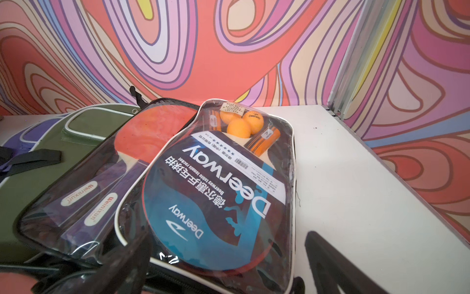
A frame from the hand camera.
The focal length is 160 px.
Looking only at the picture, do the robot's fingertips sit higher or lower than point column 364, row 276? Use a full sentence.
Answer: The robot's fingertips are higher in the picture.
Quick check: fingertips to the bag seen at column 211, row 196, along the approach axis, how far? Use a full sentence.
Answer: In the gripper's forward direction, the gap from the tips to the bag seen at column 211, row 196 measures 6.9 cm.
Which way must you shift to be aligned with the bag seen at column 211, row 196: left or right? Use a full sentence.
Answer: The side of the gripper that the bag seen at column 211, row 196 is on is the left.
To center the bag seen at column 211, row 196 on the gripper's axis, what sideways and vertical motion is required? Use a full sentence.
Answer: To center the bag seen at column 211, row 196 on the tool axis, the gripper moves 1.8 cm to the left and 3.2 cm down.
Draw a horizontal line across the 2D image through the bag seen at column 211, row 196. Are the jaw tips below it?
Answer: Yes.
